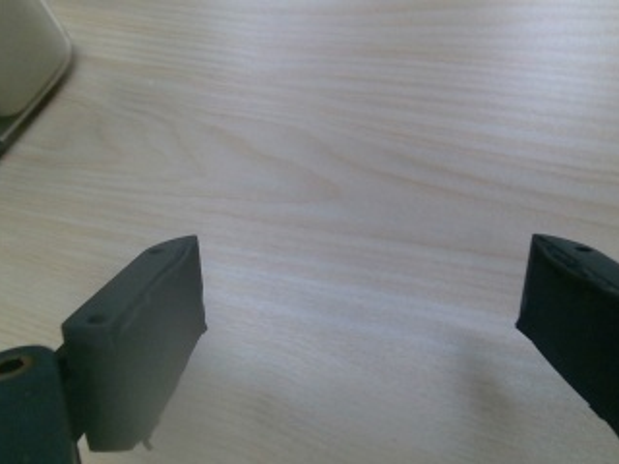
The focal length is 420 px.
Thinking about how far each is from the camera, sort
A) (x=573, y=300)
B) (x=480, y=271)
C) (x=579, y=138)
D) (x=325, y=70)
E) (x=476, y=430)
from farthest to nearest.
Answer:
1. (x=325, y=70)
2. (x=579, y=138)
3. (x=480, y=271)
4. (x=476, y=430)
5. (x=573, y=300)

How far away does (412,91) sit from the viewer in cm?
18.2

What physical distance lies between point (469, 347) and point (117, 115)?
0.177 meters

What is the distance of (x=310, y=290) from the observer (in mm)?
140

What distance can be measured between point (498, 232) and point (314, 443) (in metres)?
0.091

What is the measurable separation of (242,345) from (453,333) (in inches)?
2.58

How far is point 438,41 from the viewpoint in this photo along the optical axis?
0.196 metres

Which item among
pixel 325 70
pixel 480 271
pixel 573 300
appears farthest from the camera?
pixel 325 70

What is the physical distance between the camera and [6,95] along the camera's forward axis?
0.182m

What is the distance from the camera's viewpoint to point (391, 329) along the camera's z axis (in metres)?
0.130

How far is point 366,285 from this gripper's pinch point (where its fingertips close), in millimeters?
29

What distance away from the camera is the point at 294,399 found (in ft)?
0.403

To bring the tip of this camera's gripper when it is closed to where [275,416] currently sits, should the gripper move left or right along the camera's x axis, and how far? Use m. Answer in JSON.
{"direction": "left", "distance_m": 0.023}

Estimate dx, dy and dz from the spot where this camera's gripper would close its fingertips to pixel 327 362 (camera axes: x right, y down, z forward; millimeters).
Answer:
(-8, 33, 15)

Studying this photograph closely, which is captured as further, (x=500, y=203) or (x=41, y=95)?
(x=41, y=95)

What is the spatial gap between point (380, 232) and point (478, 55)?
0.345ft

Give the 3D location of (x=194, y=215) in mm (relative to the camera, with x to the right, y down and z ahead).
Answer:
(-43, -6, 161)

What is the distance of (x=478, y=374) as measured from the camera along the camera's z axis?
0.120 m

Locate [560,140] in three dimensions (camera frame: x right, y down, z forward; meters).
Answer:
(0.098, -0.036, 0.159)

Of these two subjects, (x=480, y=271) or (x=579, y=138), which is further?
(x=579, y=138)

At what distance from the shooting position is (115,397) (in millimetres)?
64

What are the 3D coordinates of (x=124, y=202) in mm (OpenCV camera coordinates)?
(-73, -12, 168)

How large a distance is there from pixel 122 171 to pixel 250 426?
116 millimetres

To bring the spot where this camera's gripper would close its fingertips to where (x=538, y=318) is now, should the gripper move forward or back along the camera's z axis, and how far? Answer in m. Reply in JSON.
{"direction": "back", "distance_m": 0.023}

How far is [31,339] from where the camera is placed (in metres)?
0.142

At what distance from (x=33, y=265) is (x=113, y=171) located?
1.85 inches

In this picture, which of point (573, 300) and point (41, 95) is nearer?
point (573, 300)
